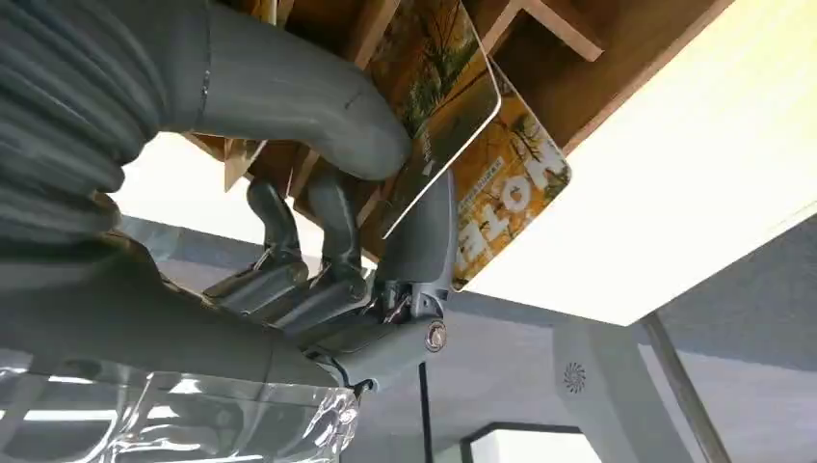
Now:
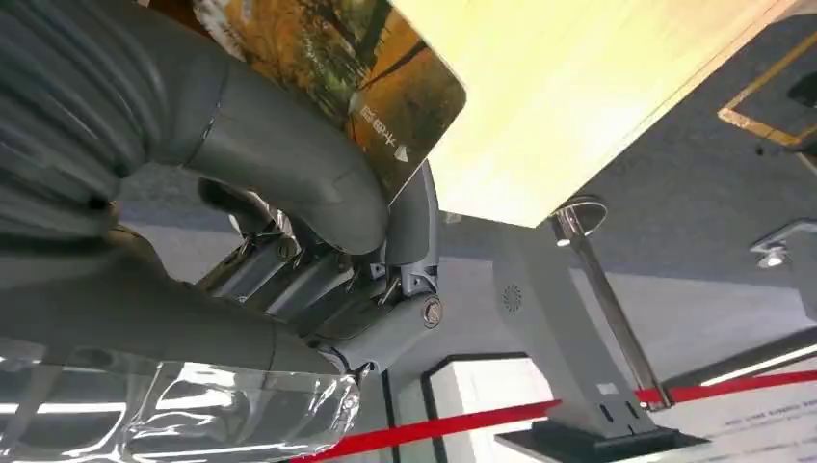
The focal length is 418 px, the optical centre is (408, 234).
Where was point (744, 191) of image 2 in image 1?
out of view
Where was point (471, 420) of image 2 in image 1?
out of view
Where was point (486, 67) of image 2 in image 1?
[598, 159]
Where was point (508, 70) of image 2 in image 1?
[624, 164]
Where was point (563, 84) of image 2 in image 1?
[687, 180]
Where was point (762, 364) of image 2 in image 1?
out of view
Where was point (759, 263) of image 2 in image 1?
out of view
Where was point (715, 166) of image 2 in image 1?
[814, 244]
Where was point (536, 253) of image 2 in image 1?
[603, 329]
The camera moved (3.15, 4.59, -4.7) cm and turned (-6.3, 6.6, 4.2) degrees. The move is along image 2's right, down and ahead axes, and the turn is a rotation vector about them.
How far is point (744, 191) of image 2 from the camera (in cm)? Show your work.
Match in image 1: out of view, so can't triangulate
Depth: about 217.3 cm
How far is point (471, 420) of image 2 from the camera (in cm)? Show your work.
Match in image 1: out of view, so can't triangulate
Depth: about 128.4 cm
